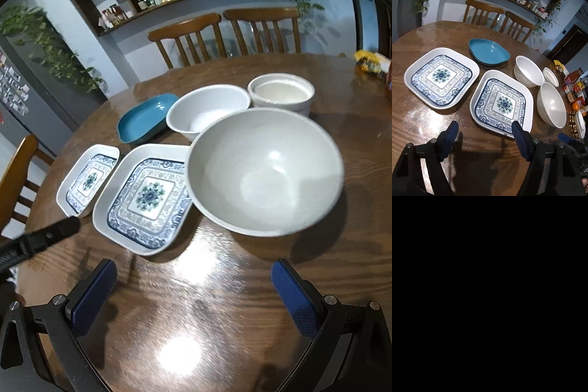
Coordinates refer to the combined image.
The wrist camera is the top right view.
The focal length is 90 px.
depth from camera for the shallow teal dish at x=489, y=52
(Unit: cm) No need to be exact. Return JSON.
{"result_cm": 29}
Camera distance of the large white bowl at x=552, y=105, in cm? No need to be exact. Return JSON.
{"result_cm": 26}
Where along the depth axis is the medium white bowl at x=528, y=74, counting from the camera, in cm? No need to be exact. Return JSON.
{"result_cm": 30}
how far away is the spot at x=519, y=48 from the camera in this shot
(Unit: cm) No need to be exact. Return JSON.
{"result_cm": 42}
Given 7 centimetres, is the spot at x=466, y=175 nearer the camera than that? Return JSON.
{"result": false}
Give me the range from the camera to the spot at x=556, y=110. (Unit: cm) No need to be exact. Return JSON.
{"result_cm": 25}
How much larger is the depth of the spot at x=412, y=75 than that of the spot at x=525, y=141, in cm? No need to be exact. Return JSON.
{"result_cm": 7}
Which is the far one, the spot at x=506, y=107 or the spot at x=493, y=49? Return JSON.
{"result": "spot at x=493, y=49"}
